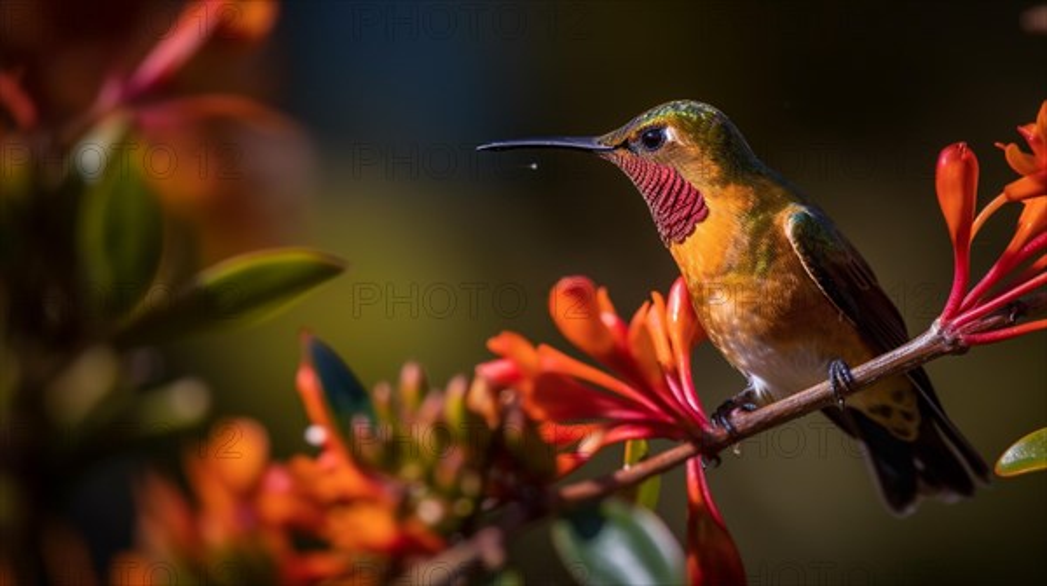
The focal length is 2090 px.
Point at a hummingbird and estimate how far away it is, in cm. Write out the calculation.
Position in the image: (782, 293)
Opposite edges: (632, 122), (960, 496)
Span in pixels = √((960 − 632)² + (496 − 122)²) = 497 px
Actual span ≈ 8.1 cm
Distance = focal length × actual span / span in pixels = 2090 × 8.1 / 497 = 34.1 cm
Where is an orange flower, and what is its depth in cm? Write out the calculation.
Position in the image: (599, 391)
Opposite edges: (482, 375), (690, 365)
Span in pixels = √((690 − 482)² + (375 − 365)²) = 208 px
Actual span ≈ 2.6 cm
Distance = focal length × actual span / span in pixels = 2090 × 2.6 / 208 = 26.1 cm
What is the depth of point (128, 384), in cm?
24.7
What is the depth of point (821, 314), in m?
0.350
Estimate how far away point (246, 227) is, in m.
0.433
